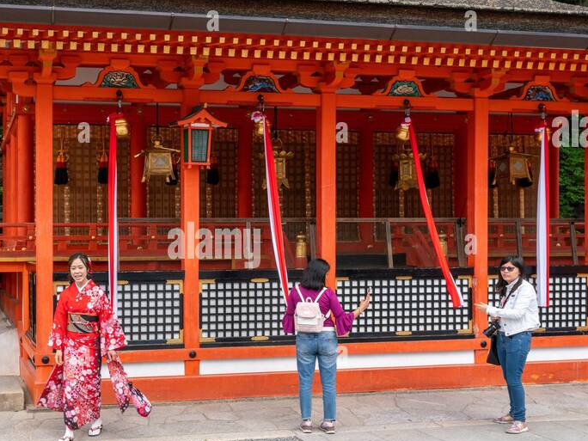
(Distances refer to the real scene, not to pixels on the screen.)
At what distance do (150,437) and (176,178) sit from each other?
523 centimetres

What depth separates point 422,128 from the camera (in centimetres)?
1342

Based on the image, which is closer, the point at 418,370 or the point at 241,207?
the point at 418,370

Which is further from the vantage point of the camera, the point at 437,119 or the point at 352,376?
the point at 437,119

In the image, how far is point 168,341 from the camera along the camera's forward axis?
890cm

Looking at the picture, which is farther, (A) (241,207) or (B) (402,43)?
(A) (241,207)

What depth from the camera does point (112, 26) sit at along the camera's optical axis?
795 cm

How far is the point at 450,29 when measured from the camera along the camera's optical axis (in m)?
9.07

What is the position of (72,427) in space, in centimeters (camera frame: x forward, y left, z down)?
(699, 222, 208)

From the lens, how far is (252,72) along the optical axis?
9405mm

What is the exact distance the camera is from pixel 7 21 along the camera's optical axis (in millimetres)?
7442

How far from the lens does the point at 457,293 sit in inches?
384

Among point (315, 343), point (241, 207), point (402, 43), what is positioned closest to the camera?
point (315, 343)

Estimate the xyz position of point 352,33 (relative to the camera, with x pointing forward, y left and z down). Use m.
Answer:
(8.68, -0.64, -2.11)

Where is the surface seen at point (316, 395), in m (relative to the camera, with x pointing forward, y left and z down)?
(9.48, -0.29, 2.30)

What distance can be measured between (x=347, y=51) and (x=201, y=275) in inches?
128

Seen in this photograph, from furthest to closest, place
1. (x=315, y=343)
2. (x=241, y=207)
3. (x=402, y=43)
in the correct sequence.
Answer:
1. (x=241, y=207)
2. (x=402, y=43)
3. (x=315, y=343)

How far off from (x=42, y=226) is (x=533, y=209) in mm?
9295

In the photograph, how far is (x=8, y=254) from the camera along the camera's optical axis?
9.20 metres

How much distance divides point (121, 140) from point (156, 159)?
4.83ft

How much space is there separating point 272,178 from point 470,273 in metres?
3.21

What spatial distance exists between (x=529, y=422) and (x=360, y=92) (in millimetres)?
5473

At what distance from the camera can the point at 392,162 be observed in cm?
1341
